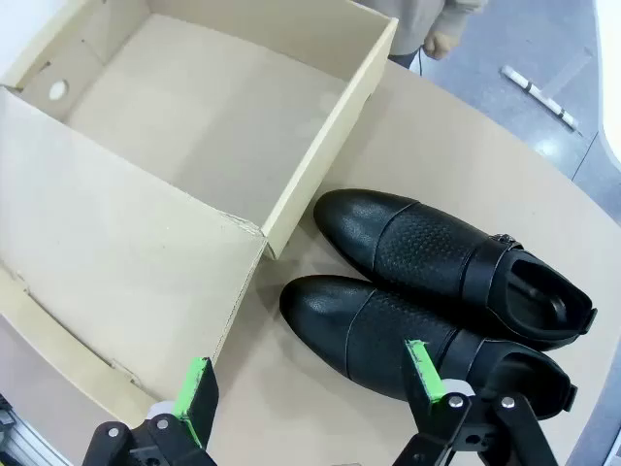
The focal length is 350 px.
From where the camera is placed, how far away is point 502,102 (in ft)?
4.50

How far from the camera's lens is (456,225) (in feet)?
0.93

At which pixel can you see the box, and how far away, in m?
(194, 127), 0.352 m

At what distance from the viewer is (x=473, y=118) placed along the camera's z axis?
14.38 inches

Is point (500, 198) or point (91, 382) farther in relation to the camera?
point (500, 198)

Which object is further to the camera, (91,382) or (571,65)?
(571,65)

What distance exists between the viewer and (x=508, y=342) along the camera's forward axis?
9.13 inches

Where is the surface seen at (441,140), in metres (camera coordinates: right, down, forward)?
(0.144, -0.108, 0.358)

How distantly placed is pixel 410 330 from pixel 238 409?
176 millimetres

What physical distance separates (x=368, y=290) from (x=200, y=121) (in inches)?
9.63

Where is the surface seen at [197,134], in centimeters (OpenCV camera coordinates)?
(-11.8, -11.1, 35.1)

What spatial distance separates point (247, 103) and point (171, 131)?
0.09 metres

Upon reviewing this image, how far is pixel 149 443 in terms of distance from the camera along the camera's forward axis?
8.3 centimetres

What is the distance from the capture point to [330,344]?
0.28m

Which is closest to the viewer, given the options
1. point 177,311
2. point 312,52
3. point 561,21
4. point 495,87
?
point 177,311

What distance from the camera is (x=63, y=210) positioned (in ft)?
0.81

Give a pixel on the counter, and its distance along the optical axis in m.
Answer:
(466, 164), 0.354 m

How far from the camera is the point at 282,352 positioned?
0.32 m

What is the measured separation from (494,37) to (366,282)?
1.82 m

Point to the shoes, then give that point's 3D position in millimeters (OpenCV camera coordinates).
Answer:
[426, 281], at (93, 33, 270)
